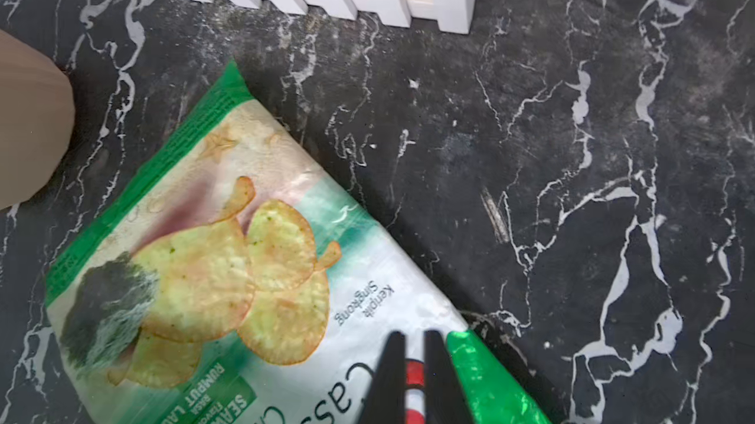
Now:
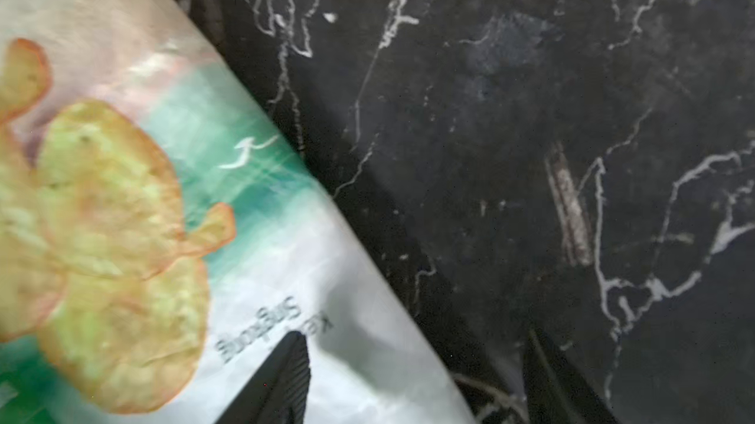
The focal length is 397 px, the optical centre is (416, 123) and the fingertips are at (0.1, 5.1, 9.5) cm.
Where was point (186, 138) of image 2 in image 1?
[316, 211]
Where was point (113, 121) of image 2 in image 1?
[283, 208]
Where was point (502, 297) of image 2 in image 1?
[471, 265]
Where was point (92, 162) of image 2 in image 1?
[273, 229]
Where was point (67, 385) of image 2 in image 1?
[254, 357]
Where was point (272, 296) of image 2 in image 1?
[362, 284]
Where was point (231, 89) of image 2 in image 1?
[335, 185]
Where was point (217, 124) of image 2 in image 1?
[331, 202]
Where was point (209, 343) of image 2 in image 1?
[331, 316]
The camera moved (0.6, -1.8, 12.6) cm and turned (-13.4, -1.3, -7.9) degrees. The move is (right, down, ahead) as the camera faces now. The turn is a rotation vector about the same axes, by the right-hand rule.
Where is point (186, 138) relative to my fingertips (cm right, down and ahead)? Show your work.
Match in image 1: (316, 211)
Lens distortion: small
Corrected for the turn = (316, 211) rotated by (13.4, 1.3, 7.9) degrees = (323, 103)
Disparity in x = 323 - 186 = 137 px
Pixels from centre = 323 - 416 = -93 px
Depth = (focal length · move right - pixels from centre · move ahead) / disparity = (397 · 0.6 - (-93) · 12.6) / 137 = (238.2 - (-1171.8)) / 137 = 1410 / 137 = 10.3 cm
Right of the camera = (x - centre x) · depth / focal length = (186 - 416) · 10.3 / 397 = -6.0 cm
Down from the camera = (y - centre y) · depth / focal length = (138 - 123) · 10.3 / 397 = 0.4 cm
Offset = (right, down, depth) - fingertips = (-6.0, 0.4, 10.3) - (0.1, 5.1, 9.5) = (-6.1, -4.7, 0.8) cm
If I closed now, would that point be between the fingertips? no
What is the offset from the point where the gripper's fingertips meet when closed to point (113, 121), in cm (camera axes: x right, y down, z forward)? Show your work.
Match in image 1: (283, 208)
Lens distortion: small
Corrected for the turn = (283, 208) rotated by (13.4, 1.3, 7.9) degrees = (291, 96)
Disparity in x = 291 - 113 = 178 px
Pixels from centre = 291 - 416 = -125 px
Depth = (focal length · move right - pixels from centre · move ahead) / disparity = (397 · 0.6 - (-125) · 12.6) / 178 = (238.2 - (-1575)) / 178 = 1813.2 / 178 = 10.2 cm
Right of the camera = (x - centre x) · depth / focal length = (113 - 416) · 10.2 / 397 = -7.8 cm
Down from the camera = (y - centre y) · depth / focal length = (121 - 123) · 10.2 / 397 = -0.1 cm
Offset = (right, down, depth) - fingertips = (-7.8, -0.1, 10.2) - (0.1, 5.1, 9.5) = (-7.9, -5.2, 0.7) cm
If I closed now, would that point be between the fingertips? no
